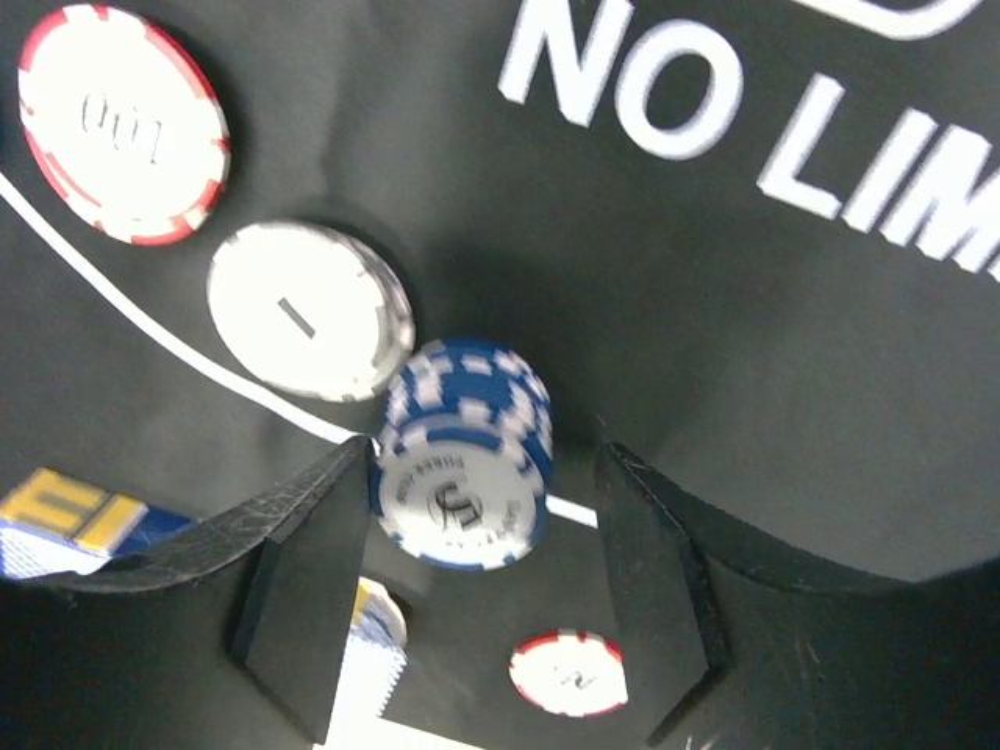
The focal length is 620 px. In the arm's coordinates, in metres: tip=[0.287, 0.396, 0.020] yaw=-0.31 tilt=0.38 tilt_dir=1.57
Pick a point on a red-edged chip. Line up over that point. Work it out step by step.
Red-edged chip: at (122, 121)
Where the gripper would land: (484, 450)
Offset right in the picture: about -0.070 m
Offset up in the picture: about 0.074 m
Picture right, in the arm's axes = (cos(yaw), sin(yaw)) = (cos(-0.31), sin(-0.31)) = (0.952, -0.305)
Picture up, in the arm's axes = (-sin(yaw), cos(yaw)) = (0.305, 0.952)
Move = offset right * picture right + offset up * picture up = -0.070 * (0.952, -0.305) + 0.074 * (0.305, 0.952) = (-0.044, 0.092) m
Goal = tip + move = (0.287, 0.396) + (-0.044, 0.092) = (0.243, 0.488) m
Length of the move = sqrt((-0.044)^2 + 0.092^2) = 0.102 m
Lined up before the move (within 0.02 m)? 0.102 >= 0.02, so no
